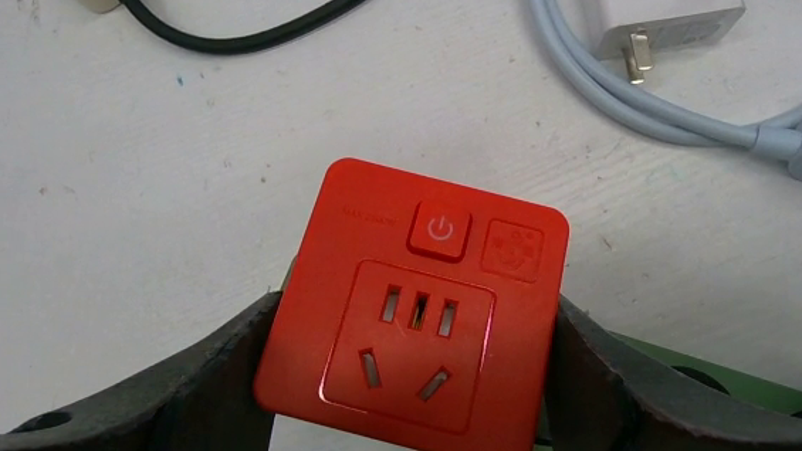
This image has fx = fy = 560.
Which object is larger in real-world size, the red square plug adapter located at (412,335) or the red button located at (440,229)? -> the red square plug adapter
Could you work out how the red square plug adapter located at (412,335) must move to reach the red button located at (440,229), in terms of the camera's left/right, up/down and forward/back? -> right: 0.6 cm, up: 2.2 cm, forward: 0.5 cm
